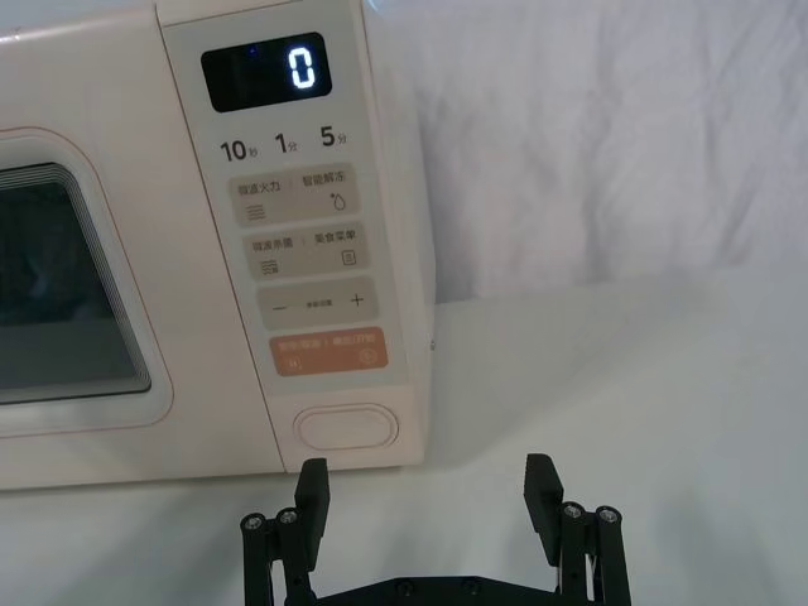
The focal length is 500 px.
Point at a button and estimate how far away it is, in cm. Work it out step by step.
Position in the image: (347, 428)
Opposite edges: (297, 431), (396, 423)
Size in the image = sqrt((396 - 297)^2 + (431 - 423)^2) = 99 px
True size ≈ 5.4 cm
Depth = focal length * true size / size in the image = 500 * 5.4 / 99 = 27.3 cm
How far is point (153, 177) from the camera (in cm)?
22.3
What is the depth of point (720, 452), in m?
0.271
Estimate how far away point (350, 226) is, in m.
0.224
